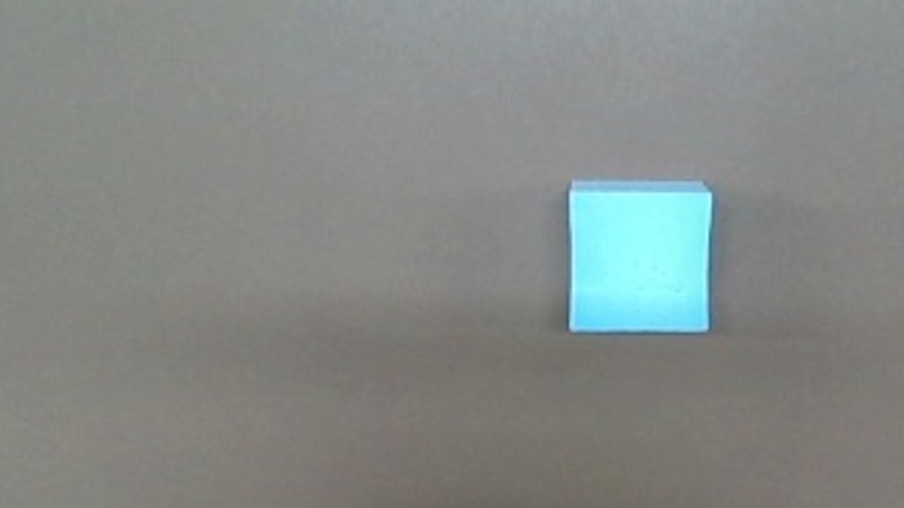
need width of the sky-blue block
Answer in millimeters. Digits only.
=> 60
